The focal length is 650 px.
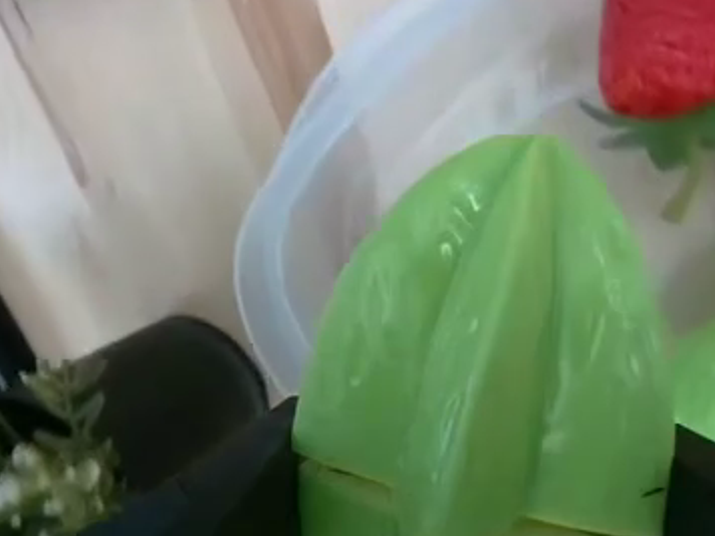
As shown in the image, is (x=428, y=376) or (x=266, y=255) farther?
(x=266, y=255)

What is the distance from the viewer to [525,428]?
2.97 inches

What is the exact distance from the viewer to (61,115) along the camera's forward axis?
25.4 centimetres

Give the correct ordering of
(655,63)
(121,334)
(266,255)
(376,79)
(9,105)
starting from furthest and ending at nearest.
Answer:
(121,334) > (9,105) > (266,255) > (376,79) > (655,63)

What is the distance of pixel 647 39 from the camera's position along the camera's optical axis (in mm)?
119

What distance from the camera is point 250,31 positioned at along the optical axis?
200 mm

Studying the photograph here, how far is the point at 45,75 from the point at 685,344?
0.768ft

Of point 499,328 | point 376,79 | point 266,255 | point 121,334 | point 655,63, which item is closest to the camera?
point 499,328

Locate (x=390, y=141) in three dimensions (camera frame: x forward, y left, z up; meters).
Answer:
(0.193, -0.010, 0.037)

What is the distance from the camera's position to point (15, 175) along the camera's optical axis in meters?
0.284

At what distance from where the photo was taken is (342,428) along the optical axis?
84 millimetres

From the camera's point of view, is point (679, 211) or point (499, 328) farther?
point (679, 211)

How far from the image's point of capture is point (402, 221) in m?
0.084

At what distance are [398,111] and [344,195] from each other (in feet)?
0.112

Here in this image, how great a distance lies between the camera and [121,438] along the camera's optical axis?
0.200m

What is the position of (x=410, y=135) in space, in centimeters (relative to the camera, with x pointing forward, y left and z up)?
(18.9, -1.6, 3.8)

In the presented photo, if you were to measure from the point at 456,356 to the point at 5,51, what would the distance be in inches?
9.66

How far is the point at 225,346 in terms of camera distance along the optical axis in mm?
257

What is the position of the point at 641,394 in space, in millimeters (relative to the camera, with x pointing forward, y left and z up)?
(75, -34, -15)

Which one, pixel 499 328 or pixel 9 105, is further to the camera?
pixel 9 105

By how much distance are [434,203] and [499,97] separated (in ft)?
0.330

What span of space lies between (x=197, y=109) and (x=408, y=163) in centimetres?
7.8
